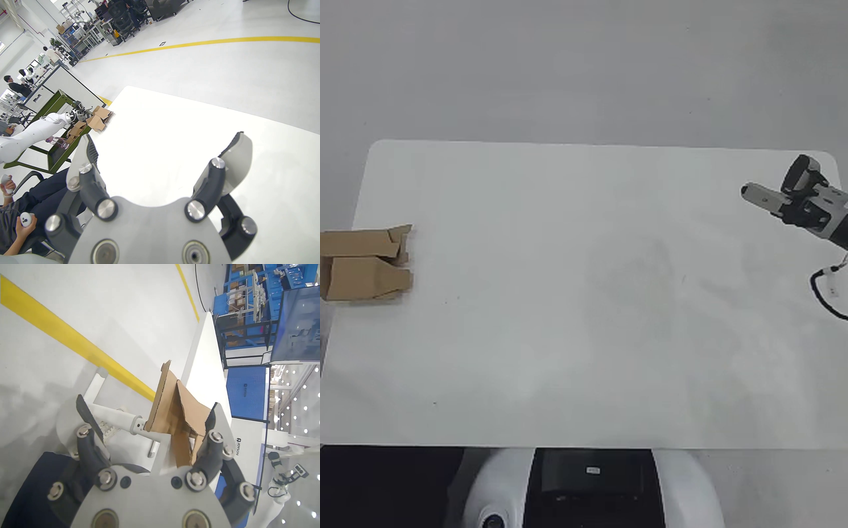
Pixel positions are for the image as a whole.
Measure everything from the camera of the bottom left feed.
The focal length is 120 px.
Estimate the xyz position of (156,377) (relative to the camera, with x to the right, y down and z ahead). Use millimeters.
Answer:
(30, -192, 1123)

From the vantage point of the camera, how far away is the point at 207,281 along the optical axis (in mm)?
2087

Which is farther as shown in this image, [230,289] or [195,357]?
[230,289]

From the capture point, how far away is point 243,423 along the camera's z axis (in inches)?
113.14

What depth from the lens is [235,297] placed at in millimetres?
2521

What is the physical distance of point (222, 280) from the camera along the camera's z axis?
2.995m

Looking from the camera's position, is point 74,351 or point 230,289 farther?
point 230,289

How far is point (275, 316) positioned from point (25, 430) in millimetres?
3797

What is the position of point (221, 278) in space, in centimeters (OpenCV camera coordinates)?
(185.0, -321.7, 293.6)

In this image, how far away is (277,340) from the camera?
1815 millimetres

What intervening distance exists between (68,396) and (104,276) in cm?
73.8

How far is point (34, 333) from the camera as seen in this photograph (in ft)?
1.502

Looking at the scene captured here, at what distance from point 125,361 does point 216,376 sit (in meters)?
0.648

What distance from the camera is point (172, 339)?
4.249 feet

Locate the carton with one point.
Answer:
(174,404)

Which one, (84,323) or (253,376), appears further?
(253,376)

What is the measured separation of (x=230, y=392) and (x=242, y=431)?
3.653ft

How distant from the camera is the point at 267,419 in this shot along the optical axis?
2.644m
